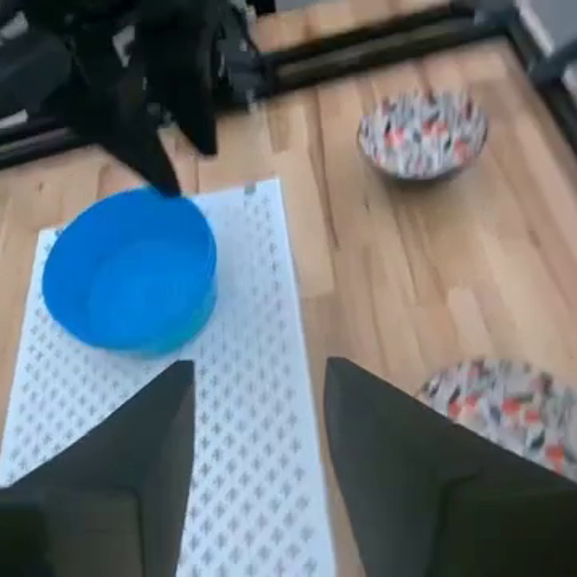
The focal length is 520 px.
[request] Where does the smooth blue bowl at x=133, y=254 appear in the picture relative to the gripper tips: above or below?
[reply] above
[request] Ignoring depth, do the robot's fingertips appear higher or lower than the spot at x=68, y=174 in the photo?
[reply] lower
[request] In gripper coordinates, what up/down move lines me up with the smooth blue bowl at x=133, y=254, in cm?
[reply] 5.7 down
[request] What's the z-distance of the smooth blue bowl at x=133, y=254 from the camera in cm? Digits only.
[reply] 39.7
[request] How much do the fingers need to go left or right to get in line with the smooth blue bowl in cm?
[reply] 7.2 to the left
